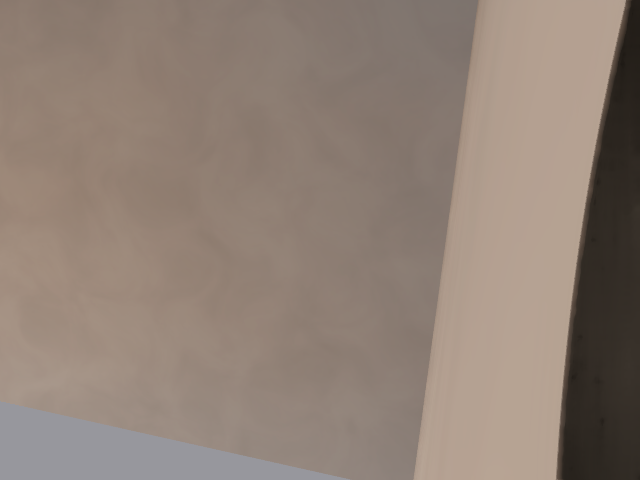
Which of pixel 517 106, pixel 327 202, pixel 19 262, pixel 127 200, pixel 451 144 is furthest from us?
pixel 19 262

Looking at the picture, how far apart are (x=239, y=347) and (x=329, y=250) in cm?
67.6

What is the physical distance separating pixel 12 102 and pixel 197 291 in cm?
127.1

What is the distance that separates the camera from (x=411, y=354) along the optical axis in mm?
2502

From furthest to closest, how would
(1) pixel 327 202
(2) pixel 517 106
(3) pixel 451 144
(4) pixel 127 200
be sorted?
(4) pixel 127 200
(1) pixel 327 202
(3) pixel 451 144
(2) pixel 517 106

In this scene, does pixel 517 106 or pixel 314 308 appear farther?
pixel 314 308

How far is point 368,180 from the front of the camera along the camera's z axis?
2.369m

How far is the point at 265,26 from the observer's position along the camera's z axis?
2.324 m

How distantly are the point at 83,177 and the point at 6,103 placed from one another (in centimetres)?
51.8

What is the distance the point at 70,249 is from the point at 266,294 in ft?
3.414

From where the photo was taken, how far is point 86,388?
2981 millimetres

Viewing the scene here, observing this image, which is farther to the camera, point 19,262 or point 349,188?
point 19,262

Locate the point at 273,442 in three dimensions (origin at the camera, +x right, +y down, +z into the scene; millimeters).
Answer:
(-231, 1005, 2780)

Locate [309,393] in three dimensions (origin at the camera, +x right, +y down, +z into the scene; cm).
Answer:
(-5.0, 73.1, 266.9)

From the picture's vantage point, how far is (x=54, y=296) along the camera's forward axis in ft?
9.494

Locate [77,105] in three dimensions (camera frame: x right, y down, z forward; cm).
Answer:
(-113.1, -62.7, 261.2)

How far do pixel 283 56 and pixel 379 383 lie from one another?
4.935ft

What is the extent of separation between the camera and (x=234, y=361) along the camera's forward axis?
8.948ft

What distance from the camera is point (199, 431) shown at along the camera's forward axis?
287.1 cm

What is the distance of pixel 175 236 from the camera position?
264.7cm

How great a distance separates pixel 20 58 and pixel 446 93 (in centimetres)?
196.7

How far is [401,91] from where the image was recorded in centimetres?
225.5

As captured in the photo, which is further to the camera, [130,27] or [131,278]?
[131,278]
